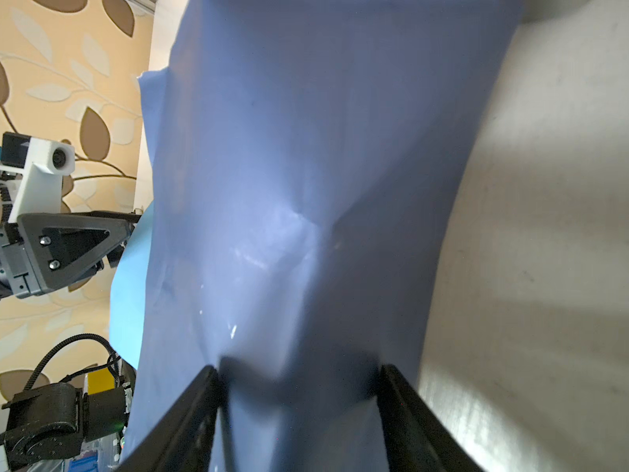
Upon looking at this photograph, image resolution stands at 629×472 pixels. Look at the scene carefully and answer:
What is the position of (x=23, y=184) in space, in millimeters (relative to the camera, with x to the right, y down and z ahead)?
(-277, -46, 231)

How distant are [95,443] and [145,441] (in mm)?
552

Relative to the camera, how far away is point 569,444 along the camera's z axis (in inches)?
3.40

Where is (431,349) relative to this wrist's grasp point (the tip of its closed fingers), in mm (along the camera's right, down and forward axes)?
(55, -6, 18)

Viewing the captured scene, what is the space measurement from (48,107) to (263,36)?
772mm

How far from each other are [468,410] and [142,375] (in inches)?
6.30

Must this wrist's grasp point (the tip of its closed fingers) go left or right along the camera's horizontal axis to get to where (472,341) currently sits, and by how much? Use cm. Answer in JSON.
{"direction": "right", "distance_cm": 6.5}

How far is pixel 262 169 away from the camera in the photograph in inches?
2.42

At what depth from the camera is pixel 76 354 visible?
0.632 m

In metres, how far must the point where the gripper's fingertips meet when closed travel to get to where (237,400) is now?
0.023

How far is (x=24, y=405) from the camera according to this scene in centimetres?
34.0

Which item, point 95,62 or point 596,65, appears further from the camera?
point 95,62

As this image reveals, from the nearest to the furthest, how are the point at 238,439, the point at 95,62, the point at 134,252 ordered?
the point at 238,439
the point at 134,252
the point at 95,62

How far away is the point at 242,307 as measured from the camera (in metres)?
0.076

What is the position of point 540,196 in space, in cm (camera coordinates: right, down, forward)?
(7.3, -1.2, 9.1)

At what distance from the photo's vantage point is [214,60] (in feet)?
0.216

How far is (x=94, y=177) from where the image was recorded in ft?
1.989

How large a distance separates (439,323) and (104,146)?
792 mm

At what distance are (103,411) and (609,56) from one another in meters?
0.610

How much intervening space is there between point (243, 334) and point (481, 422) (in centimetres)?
9.2

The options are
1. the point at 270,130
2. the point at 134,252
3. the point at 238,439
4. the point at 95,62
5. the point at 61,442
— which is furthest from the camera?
the point at 95,62

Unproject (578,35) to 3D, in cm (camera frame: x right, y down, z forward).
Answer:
(8.0, -5.7, 8.5)

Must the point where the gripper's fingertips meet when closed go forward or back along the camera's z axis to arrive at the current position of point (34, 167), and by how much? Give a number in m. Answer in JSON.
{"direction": "forward", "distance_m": 0.142}

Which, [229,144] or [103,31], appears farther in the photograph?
[103,31]

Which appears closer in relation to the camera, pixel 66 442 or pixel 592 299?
pixel 592 299

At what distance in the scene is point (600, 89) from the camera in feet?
0.270

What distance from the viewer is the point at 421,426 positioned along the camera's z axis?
0.066 m
